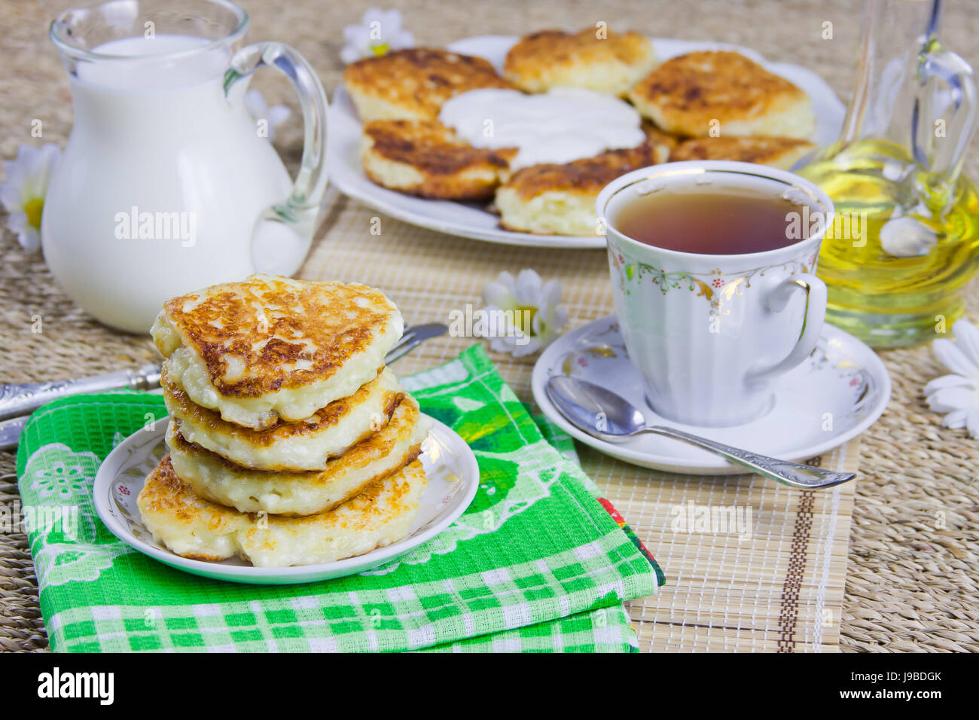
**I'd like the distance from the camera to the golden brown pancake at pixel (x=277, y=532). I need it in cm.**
Around 53.4 centimetres.

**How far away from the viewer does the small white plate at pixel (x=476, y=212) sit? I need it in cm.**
Around 79.8 centimetres.

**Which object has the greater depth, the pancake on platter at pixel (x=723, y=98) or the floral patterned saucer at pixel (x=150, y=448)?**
The pancake on platter.

